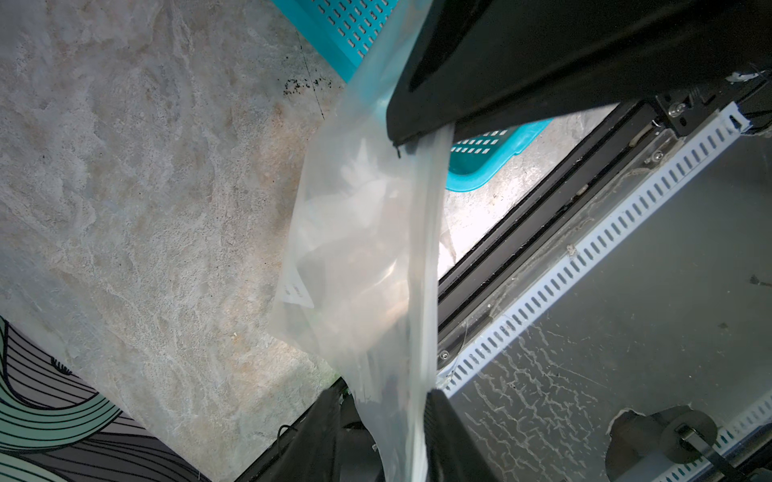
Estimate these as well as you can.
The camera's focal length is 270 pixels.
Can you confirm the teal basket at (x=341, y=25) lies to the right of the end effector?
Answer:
No.
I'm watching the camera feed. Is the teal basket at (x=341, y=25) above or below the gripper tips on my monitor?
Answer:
In the image, the teal basket at (x=341, y=25) is above the gripper tips.
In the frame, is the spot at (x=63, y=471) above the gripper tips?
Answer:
No.
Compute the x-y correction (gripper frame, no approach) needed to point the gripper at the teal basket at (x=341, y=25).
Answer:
Move 0.044m to the left and 0.158m up.
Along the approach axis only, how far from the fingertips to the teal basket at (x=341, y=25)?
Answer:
Estimated 0.313m.
